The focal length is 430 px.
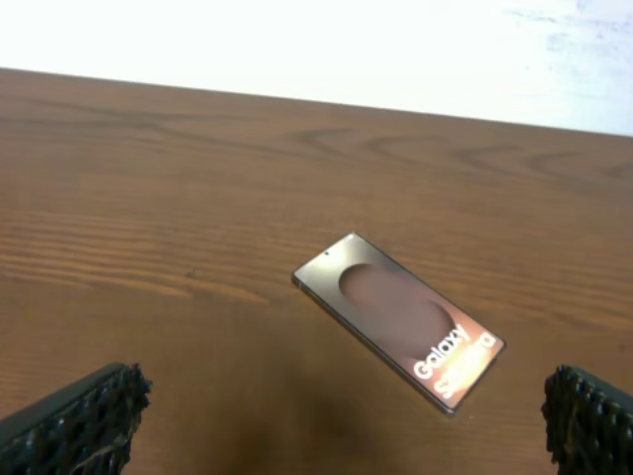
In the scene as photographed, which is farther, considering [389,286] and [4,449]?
[389,286]

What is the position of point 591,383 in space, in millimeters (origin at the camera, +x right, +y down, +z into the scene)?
(54, 29, 80)

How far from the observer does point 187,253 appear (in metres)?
0.372

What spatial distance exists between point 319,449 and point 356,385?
0.049 meters

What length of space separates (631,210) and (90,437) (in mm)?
553

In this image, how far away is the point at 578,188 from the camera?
482 mm

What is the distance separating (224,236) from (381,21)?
331 mm

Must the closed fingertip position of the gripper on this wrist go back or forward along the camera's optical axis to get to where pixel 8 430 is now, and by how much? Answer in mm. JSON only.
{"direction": "back", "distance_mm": 28}

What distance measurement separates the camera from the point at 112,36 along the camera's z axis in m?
0.554

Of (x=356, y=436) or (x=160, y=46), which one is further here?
(x=160, y=46)

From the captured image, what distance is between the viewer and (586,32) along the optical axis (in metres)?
0.500

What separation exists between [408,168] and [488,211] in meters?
0.104

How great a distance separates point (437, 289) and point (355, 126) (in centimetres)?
27.1

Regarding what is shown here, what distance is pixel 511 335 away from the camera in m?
0.329

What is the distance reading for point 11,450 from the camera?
0.065 metres

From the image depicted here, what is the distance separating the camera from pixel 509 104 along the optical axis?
56.8 centimetres

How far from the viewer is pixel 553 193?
472 mm

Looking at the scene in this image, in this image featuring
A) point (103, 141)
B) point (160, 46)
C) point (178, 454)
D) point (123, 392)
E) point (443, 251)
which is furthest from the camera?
point (160, 46)

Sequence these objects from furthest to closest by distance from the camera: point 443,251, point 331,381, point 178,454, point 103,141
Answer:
point 103,141
point 443,251
point 331,381
point 178,454

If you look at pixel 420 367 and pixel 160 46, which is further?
pixel 160 46

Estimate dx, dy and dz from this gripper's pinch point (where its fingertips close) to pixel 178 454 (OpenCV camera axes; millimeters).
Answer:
(-86, 94, 161)

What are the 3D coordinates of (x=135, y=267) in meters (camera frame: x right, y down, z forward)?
(-0.146, 0.024, 0.358)

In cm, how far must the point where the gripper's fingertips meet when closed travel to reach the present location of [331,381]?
21.0

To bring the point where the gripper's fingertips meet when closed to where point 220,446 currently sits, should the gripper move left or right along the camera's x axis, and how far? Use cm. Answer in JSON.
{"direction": "left", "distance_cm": 6.3}

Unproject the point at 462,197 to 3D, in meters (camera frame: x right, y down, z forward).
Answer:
(0.158, -0.043, 0.454)

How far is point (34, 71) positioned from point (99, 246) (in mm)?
369

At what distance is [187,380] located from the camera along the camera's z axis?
0.951 feet
